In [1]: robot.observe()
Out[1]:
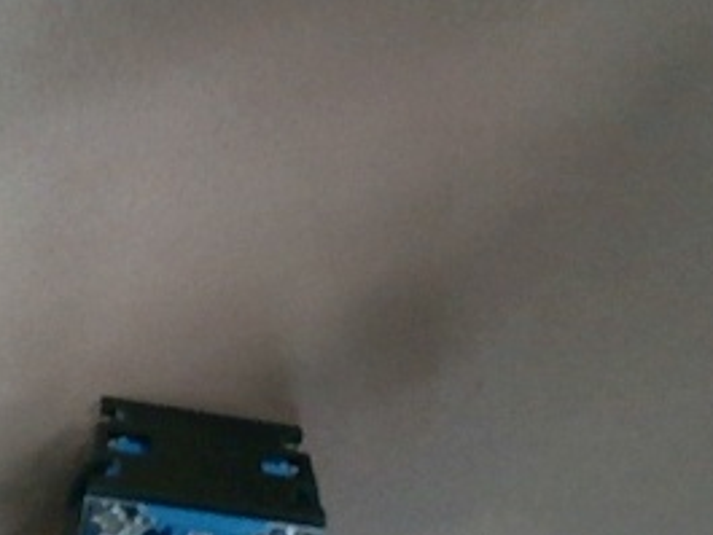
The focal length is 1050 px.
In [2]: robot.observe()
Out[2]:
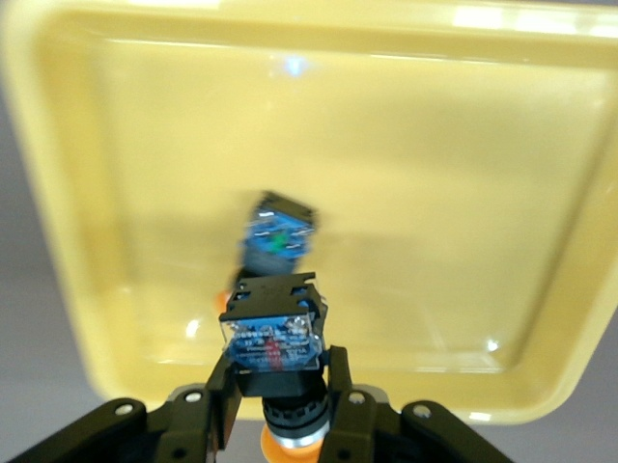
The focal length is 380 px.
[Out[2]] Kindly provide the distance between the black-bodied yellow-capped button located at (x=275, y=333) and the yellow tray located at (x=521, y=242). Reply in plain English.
As the crow flies, the black-bodied yellow-capped button located at (x=275, y=333) to the yellow tray located at (x=521, y=242) is 184mm.
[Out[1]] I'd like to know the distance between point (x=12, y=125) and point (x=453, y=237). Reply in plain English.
The straight-line distance between point (x=12, y=125) and point (x=453, y=237) is 65mm.
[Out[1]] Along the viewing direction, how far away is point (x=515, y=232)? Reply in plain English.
Along the camera's viewing axis, point (x=515, y=232) is 156mm out.
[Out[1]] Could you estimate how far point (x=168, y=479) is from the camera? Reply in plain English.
The estimated depth of point (x=168, y=479) from the camera is 136mm.
